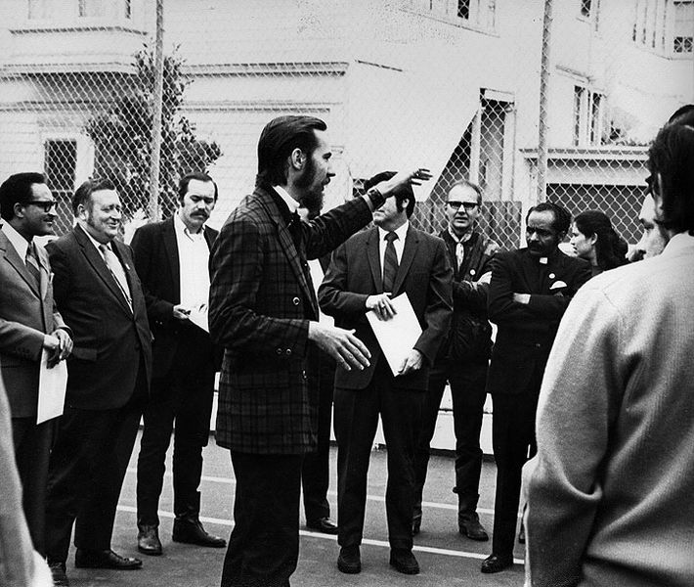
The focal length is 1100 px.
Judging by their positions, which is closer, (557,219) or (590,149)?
(557,219)

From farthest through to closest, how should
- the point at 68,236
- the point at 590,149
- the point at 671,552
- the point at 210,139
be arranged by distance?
the point at 210,139 > the point at 590,149 > the point at 68,236 > the point at 671,552

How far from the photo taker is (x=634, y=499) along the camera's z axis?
7.07ft

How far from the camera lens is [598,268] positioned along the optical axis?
20.0 ft

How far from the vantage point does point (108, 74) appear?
35.9ft

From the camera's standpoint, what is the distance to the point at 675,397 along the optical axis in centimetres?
211

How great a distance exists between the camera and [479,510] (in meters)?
7.26

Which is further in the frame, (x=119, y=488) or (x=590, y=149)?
(x=590, y=149)

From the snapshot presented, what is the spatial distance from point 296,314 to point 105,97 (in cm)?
753

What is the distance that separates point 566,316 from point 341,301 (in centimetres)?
367

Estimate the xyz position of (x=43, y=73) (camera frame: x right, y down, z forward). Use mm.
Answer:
(-3213, -2323, 11594)

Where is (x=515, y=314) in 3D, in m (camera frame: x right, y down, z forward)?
(0.89, 0.11, 5.79)

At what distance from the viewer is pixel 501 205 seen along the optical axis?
8594 millimetres

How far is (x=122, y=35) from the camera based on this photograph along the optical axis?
10695 millimetres

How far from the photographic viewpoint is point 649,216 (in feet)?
8.74

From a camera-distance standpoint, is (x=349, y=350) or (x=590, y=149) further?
(x=590, y=149)

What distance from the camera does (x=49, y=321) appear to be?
5.15 metres

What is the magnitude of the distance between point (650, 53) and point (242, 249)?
5.86 m

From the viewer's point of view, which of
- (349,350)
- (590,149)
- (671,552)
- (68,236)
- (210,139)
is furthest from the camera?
(210,139)

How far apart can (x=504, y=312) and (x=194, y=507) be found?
2074 mm

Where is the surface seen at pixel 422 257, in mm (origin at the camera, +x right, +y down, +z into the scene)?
(416, -196, 6016)

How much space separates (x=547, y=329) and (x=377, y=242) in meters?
1.05

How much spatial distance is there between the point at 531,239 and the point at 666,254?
3.80 metres
